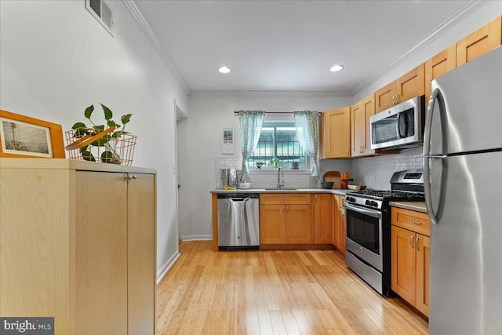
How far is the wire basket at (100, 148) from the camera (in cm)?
121.4
